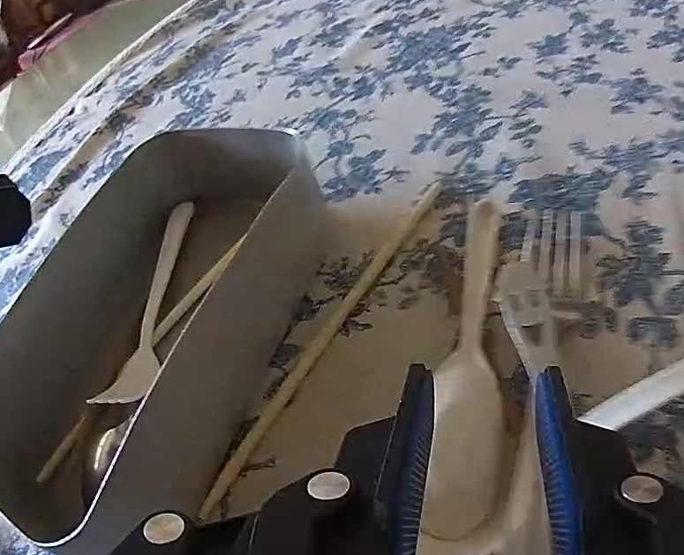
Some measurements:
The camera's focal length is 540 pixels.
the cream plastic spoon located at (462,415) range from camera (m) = 0.175
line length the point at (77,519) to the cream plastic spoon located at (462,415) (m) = 0.184
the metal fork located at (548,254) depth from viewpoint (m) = 0.229
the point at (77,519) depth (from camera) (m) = 0.214
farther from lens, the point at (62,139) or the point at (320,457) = point at (62,139)
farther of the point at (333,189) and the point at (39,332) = point at (333,189)
